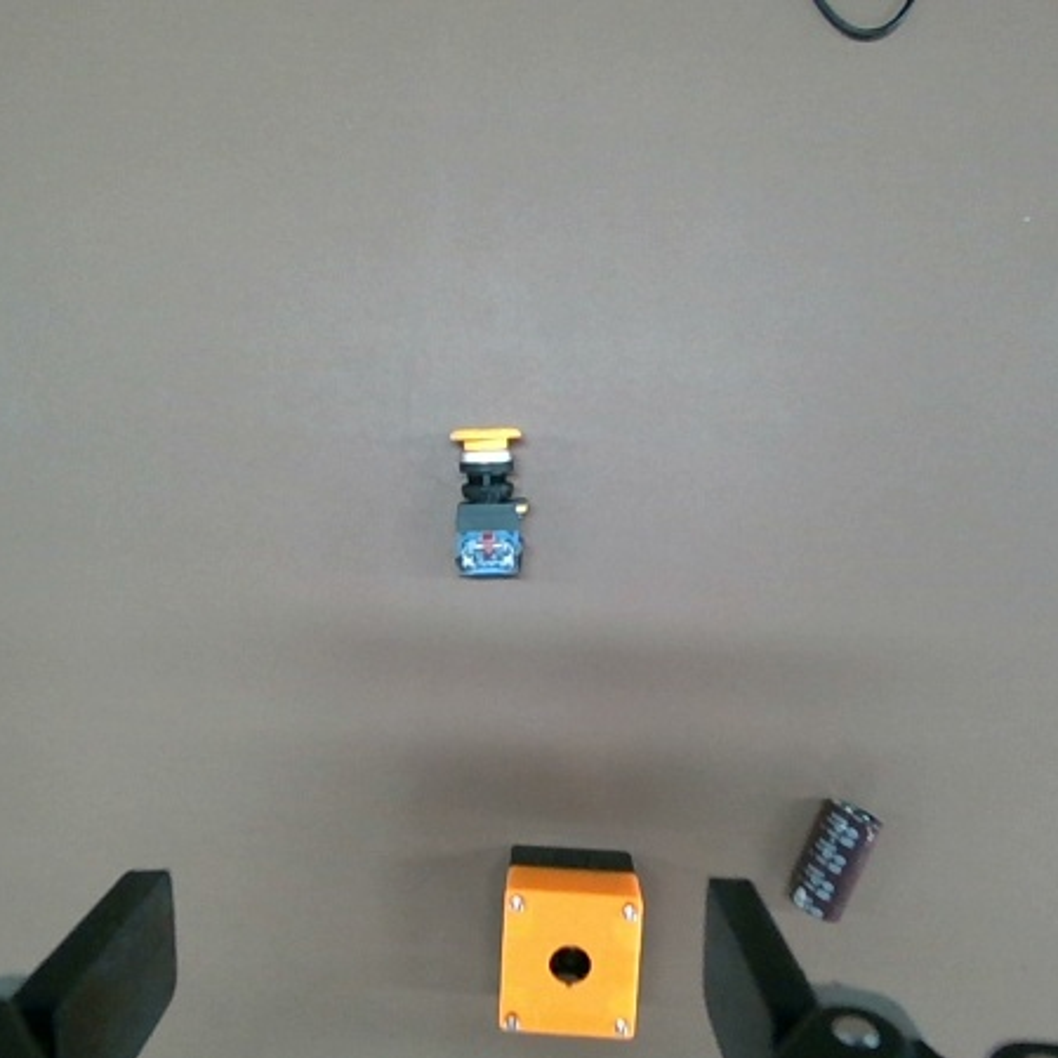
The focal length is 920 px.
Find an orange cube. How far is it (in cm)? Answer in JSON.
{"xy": [571, 943], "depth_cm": 47.3}
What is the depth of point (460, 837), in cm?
53.5
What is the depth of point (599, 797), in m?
0.529
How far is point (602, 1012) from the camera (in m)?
0.475
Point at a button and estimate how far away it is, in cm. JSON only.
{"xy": [491, 507], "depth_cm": 49.1}
